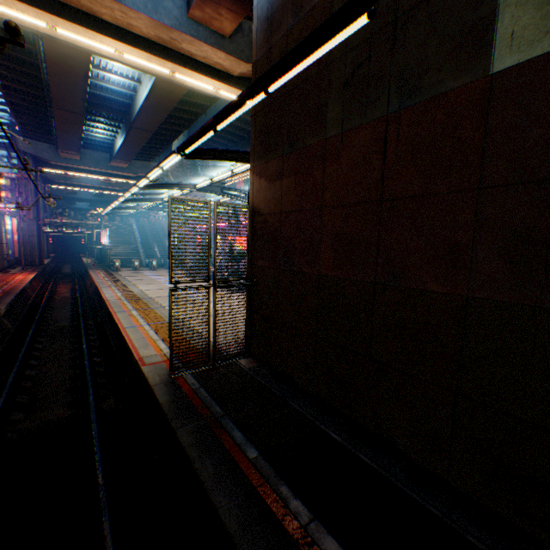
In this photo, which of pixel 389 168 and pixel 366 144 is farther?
pixel 366 144

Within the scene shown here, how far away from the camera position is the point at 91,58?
15.6m

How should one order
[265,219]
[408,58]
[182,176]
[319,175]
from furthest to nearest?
[182,176], [265,219], [319,175], [408,58]

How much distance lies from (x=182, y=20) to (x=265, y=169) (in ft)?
33.7

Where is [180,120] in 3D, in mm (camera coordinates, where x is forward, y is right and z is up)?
(27281, -9421, 15303)

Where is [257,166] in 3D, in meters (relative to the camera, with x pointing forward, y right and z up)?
(8.31, -0.53, 3.29)

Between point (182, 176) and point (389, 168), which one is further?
point (182, 176)

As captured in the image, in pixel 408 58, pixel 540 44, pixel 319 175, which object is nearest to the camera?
pixel 540 44

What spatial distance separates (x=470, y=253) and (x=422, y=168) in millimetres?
1552

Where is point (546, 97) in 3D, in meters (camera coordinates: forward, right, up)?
(3.26, 3.22, 2.10)

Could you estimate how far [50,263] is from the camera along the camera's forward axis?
4412cm

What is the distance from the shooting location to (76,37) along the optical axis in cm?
1193

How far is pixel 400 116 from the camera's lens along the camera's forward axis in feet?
15.4

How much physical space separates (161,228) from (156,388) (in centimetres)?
4306

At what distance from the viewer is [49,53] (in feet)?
50.5

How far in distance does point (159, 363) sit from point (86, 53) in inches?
707

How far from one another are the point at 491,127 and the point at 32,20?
663 inches

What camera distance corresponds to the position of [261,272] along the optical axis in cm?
835

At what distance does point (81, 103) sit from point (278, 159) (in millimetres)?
22429

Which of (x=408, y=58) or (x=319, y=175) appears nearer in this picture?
(x=408, y=58)

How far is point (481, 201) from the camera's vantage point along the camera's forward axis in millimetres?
3812

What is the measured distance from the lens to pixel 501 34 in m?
3.57

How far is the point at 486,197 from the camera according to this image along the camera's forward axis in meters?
3.76
